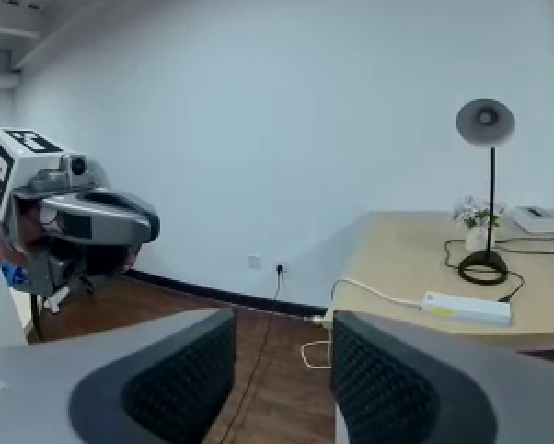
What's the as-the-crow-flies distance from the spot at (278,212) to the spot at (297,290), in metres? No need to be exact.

My estimate is 0.52 m.

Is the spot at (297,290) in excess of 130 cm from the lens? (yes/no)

Yes

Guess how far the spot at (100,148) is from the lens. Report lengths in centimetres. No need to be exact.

That's 226 cm.

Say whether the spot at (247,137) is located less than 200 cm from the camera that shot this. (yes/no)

Yes

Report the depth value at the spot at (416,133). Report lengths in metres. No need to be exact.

Looks like 1.26 m.

